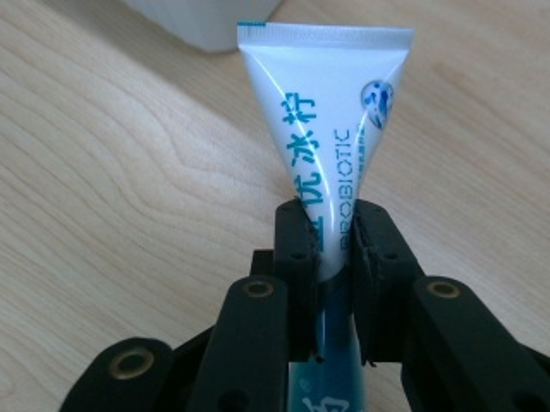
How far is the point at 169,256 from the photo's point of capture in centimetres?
16.5

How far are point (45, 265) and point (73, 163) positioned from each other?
0.046m

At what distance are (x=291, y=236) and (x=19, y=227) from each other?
0.145 metres

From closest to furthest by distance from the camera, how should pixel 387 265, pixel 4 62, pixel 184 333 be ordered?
pixel 387 265, pixel 184 333, pixel 4 62

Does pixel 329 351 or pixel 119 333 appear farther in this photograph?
pixel 119 333

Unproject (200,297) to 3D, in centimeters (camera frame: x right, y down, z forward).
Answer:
(-3.2, 3.9, 16.2)

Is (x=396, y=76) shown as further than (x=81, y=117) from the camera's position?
No

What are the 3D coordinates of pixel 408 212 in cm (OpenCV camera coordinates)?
(6.0, 0.3, 16.4)

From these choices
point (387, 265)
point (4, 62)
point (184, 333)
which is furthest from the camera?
point (4, 62)

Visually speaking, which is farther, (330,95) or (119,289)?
(119,289)

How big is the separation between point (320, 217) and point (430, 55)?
132 mm

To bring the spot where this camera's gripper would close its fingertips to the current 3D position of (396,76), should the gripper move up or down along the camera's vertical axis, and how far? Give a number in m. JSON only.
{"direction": "up", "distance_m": 0.036}

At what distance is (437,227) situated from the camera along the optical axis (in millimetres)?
162

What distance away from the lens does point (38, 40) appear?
0.613 ft

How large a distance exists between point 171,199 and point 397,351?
0.399ft

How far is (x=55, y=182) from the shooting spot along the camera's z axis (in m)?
0.174

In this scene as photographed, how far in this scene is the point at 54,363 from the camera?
16.0cm

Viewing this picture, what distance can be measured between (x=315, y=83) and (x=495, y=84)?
0.134 m

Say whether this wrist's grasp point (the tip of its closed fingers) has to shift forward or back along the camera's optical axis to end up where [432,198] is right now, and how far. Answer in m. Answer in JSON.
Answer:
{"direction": "forward", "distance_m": 0.053}

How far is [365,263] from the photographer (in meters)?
0.081

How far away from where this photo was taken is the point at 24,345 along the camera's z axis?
16.1 cm

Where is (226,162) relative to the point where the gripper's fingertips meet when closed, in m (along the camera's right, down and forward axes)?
(-0.037, -0.026, 0.060)

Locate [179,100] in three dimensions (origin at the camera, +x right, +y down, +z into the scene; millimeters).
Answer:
(-45, -50, 178)

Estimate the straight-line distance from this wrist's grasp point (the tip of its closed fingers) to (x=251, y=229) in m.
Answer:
0.060

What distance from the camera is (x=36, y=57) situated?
18.5cm

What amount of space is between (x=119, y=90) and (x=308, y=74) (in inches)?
5.06

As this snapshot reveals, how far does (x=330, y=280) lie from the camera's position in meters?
0.093
